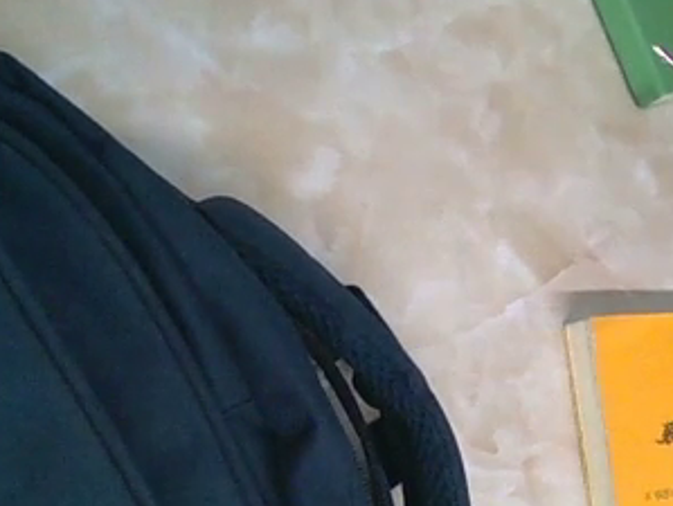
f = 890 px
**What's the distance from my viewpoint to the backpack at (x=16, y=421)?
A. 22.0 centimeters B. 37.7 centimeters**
A. 22.0 centimeters

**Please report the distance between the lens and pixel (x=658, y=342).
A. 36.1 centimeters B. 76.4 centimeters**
A. 36.1 centimeters

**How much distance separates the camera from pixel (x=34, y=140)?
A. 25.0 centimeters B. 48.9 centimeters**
A. 25.0 centimeters

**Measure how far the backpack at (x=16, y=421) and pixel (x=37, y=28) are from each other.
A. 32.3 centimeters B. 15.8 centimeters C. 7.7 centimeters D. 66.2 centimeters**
B. 15.8 centimeters

